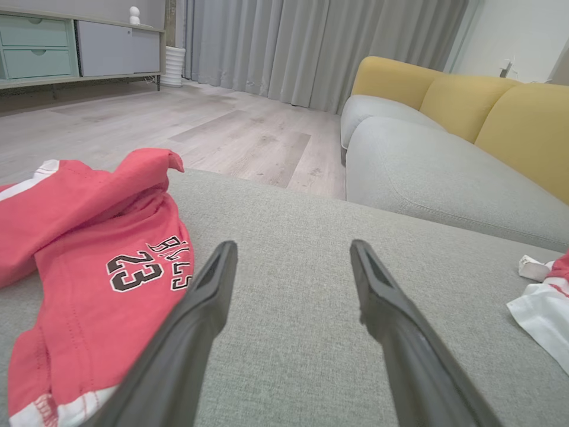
Farther one, the point at (376, 134) or the low sideboard seen at (31, 47)? low sideboard seen at (31, 47)
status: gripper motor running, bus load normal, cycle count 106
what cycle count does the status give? 106 cycles
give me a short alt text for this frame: Gripper over a grey surface with red and white clothing
Camera distance of the point at (410, 24)? [meters] Leave out the unit. 3.080
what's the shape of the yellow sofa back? It's a row of plump, rounded cushion sections.
Let me know the depth of the light wood floor seen at (161, 119). [meters] Leave out the unit. 1.921
Out of the sofa seen at (446, 178) and the point at (216, 229), which is closer in? point at (216, 229)
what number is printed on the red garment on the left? 23
